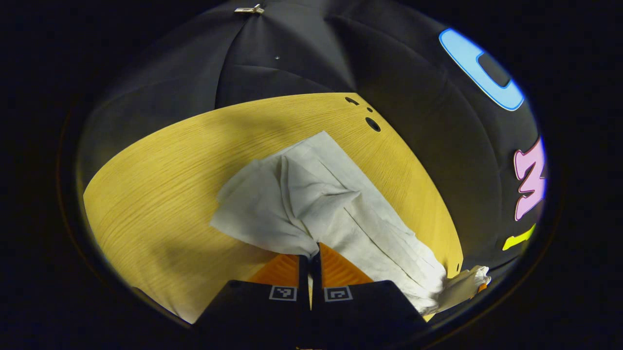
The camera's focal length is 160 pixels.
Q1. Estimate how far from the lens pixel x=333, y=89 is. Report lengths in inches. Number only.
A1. 16.1

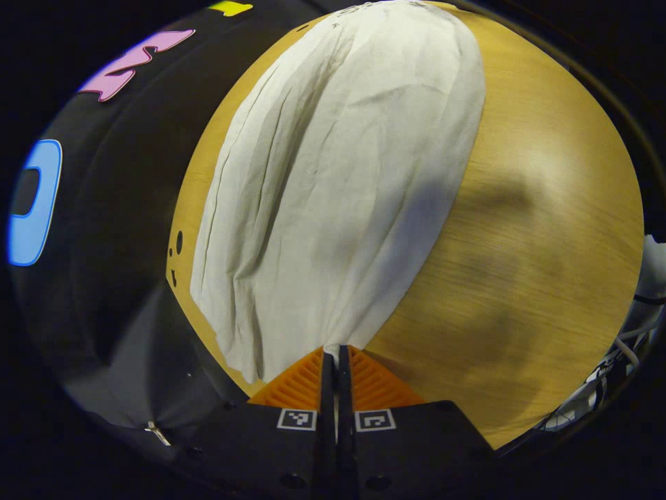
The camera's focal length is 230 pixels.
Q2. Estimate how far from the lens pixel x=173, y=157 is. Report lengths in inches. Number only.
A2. 16.9

